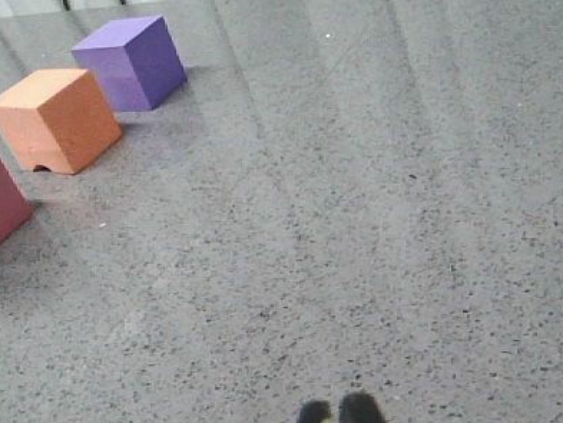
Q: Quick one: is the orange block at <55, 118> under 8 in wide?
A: Yep.
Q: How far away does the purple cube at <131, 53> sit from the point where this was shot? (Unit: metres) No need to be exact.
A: 0.58 m.
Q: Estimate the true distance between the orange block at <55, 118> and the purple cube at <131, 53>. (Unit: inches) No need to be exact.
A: 4 in.
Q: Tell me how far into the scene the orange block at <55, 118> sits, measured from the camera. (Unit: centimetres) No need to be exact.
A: 52 cm.
